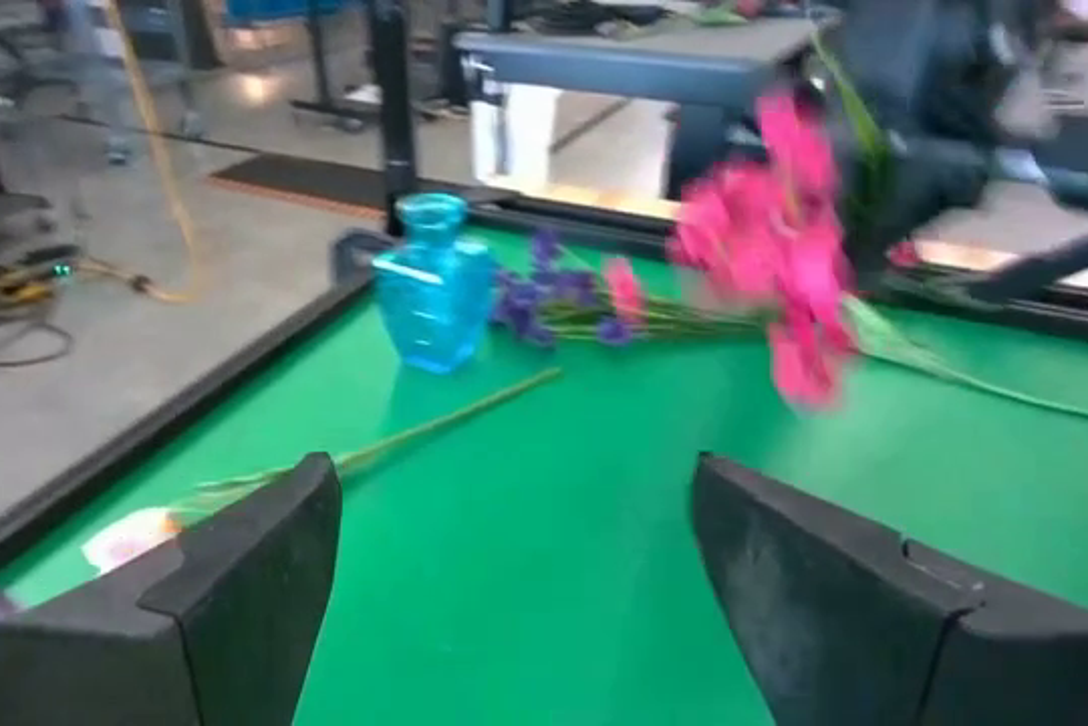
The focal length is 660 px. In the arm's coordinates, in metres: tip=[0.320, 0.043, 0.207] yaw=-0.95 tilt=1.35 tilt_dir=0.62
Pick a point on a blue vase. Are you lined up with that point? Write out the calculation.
Blue vase: at (430, 305)
Where the gripper would land, going straight down: below the picture
Offset right in the picture ≈ -0.031 m
Offset up in the picture ≈ 0.335 m
Picture right, in the arm's axes = (cos(yaw), sin(yaw)) = (cos(-0.95), sin(-0.95)) = (0.582, -0.813)
Picture up, in the arm's axes = (-sin(yaw), cos(yaw)) = (0.813, 0.582)
Move = offset right × picture right + offset up × picture up = -0.031 × (0.582, -0.813) + 0.335 × (0.813, 0.582) = (0.254, 0.220) m
Target = tip + move = (0.320, 0.043) + (0.254, 0.220) = (0.574, 0.263) m
Length of the move = √(0.254² + 0.220²) = 0.336 m
Lined up (within 0.02 m)? 0.336 ≥ 0.02, so no
